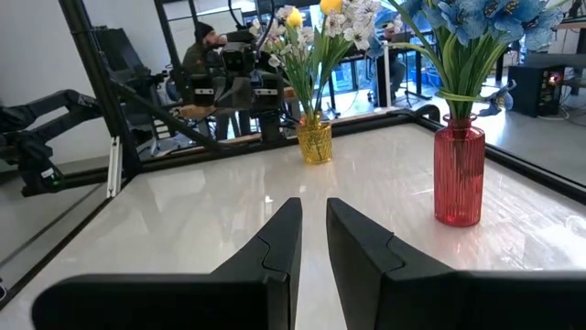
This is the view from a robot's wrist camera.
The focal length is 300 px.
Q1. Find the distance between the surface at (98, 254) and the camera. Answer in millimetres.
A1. 407 mm

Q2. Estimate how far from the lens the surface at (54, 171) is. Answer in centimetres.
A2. 75.5 cm

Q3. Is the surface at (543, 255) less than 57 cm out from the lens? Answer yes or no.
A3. Yes

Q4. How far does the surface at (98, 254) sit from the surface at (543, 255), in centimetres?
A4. 52.4 cm

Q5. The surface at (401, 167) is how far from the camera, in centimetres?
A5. 48.9 cm

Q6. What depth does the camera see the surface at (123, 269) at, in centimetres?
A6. 36.9 cm

